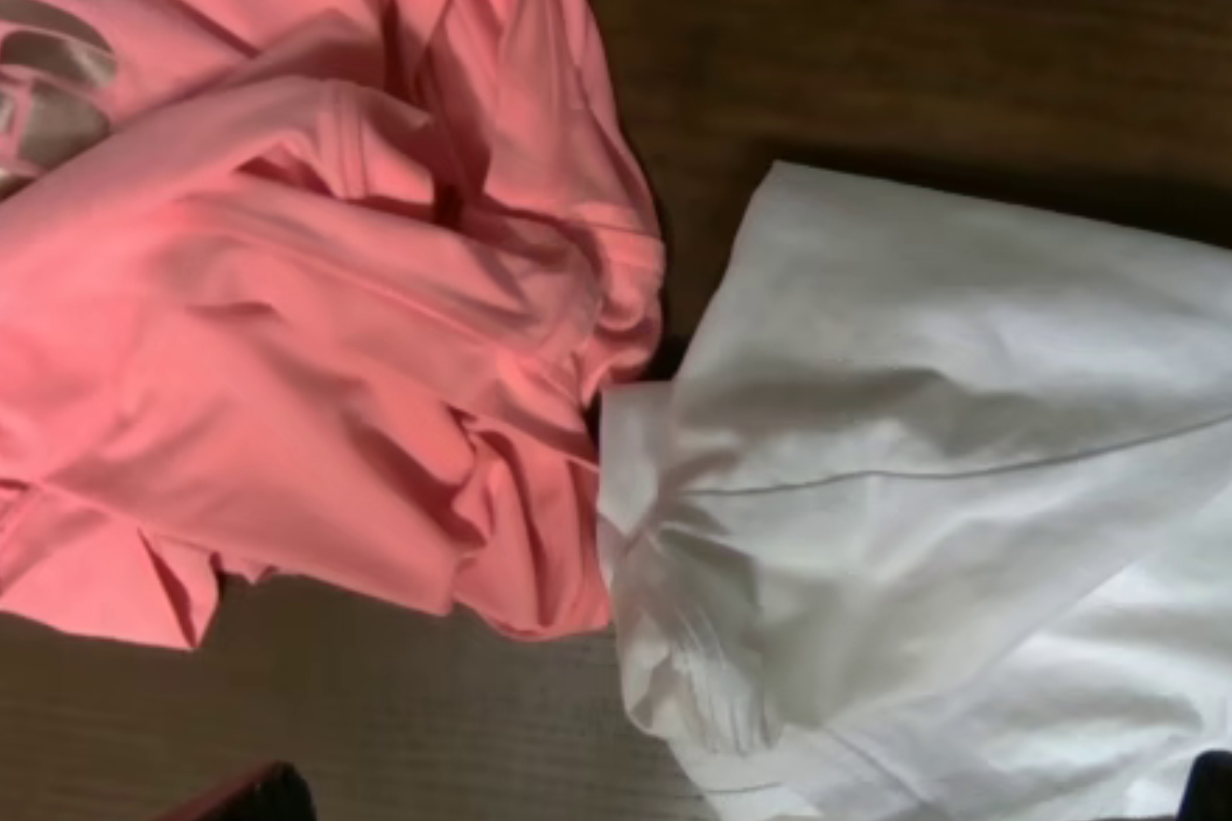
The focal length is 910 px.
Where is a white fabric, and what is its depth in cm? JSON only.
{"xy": [1090, 497], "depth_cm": 22.3}
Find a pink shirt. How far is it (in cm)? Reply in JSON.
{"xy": [245, 354], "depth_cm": 21.2}
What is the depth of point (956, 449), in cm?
22.0
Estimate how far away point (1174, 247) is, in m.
0.221
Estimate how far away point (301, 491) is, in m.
0.230
